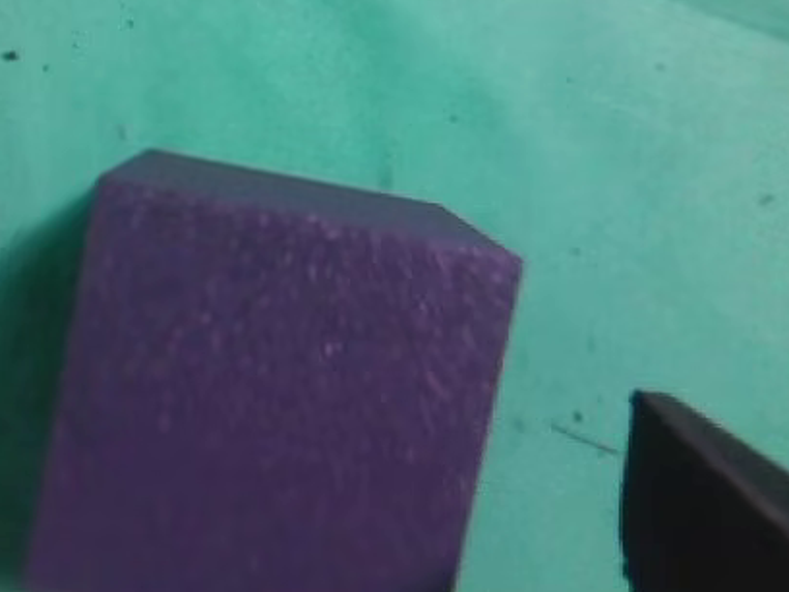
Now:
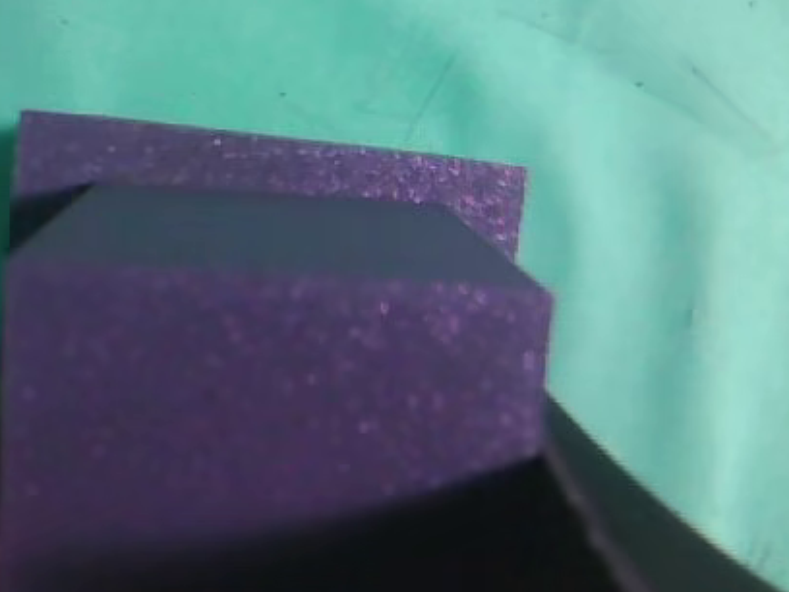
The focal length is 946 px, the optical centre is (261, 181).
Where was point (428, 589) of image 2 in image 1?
moved
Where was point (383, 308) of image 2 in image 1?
moved
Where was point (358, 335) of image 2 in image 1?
moved
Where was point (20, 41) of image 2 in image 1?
out of view
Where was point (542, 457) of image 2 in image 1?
on the gripper
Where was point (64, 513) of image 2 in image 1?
moved
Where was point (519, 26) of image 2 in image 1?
out of view
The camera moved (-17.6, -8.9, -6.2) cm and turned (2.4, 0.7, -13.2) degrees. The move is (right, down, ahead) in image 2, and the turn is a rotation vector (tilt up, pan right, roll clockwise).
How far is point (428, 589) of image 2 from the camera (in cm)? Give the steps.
In image 1: it moved, so can't triangulate
Depth by eye ≈ 9.2 cm
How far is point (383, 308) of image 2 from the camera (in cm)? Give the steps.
In image 1: it moved, so can't triangulate
Depth by eye ≈ 9.0 cm
